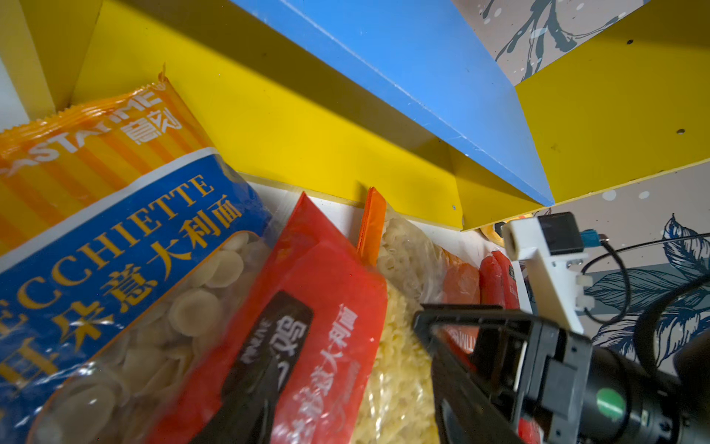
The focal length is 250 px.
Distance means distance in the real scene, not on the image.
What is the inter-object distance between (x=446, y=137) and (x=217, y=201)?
0.161 m

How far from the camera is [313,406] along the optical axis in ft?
0.405

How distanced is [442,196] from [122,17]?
41.6 centimetres

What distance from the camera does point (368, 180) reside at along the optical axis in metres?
0.310

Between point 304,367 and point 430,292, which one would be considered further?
point 430,292

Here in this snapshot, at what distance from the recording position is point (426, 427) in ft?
0.572

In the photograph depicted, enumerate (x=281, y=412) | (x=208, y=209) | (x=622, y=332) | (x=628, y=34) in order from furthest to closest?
(x=622, y=332), (x=628, y=34), (x=208, y=209), (x=281, y=412)

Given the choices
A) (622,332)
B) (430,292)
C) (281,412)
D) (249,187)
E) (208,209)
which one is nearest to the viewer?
(281,412)

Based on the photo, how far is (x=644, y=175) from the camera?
0.294 meters

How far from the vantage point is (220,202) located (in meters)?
0.149

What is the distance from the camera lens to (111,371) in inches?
4.10

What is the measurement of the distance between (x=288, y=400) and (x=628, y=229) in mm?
746

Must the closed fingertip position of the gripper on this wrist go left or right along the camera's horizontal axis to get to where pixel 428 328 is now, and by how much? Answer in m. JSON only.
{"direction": "right", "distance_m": 0.058}

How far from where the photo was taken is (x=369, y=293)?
0.552 ft

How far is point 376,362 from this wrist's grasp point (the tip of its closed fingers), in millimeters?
81

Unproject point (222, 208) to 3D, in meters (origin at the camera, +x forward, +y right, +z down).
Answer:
(0.149, -0.078, -0.004)

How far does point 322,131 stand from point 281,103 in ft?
0.166

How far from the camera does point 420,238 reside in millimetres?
300

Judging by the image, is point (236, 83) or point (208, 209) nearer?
point (208, 209)

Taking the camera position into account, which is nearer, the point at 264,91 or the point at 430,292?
the point at 264,91

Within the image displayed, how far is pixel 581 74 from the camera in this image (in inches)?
13.90

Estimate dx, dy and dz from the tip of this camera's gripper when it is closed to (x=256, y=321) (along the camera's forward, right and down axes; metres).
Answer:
(0.031, -0.048, -0.002)

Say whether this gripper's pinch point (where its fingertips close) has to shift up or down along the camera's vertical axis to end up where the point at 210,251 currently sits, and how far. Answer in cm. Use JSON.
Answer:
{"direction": "up", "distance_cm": 3.3}

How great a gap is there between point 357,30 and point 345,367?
0.169 metres

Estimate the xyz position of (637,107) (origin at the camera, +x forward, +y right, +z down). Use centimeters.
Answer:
(30.7, 35.0, -12.6)

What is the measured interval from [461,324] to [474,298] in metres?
0.191

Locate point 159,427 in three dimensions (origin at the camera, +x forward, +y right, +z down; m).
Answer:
(0.103, -0.080, 0.081)
